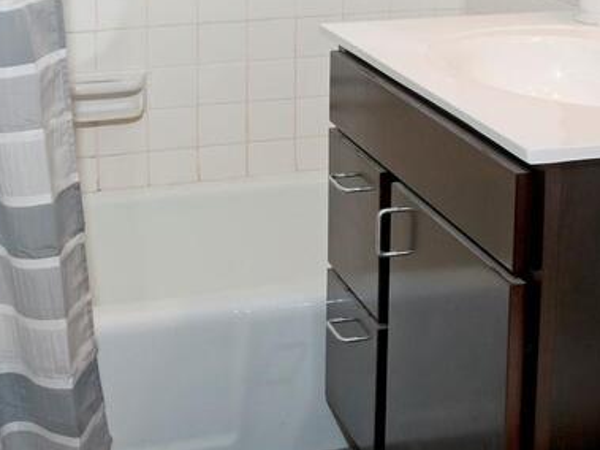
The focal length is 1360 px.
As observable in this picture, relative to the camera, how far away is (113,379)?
2.48 metres

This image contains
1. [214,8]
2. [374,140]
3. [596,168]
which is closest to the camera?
[596,168]

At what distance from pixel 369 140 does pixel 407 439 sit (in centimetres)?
47

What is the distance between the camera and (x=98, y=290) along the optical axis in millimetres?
2985

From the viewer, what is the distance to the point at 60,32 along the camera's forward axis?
2262 mm

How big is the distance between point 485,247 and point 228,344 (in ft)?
2.89

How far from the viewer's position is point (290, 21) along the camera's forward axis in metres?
3.03

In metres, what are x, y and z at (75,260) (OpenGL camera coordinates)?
(-0.39, -0.06, -2.38)

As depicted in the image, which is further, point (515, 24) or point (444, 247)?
point (515, 24)

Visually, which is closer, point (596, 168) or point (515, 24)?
point (596, 168)

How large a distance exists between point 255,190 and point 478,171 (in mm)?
1383

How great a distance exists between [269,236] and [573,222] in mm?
1523

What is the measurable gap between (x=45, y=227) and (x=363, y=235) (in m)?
0.53

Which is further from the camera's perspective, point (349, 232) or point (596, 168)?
point (349, 232)

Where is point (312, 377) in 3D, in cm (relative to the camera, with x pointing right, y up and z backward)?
(2, -29, -258)

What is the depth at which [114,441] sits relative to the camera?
2.53 metres

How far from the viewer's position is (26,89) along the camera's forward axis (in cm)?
220

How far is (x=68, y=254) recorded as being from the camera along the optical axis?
237 centimetres

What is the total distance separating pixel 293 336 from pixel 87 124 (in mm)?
731

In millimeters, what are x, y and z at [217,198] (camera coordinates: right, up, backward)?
(-184, 59, -3046)

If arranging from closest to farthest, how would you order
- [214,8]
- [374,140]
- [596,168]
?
[596,168], [374,140], [214,8]

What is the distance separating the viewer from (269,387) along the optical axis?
2.57 meters

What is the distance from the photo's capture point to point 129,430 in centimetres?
253
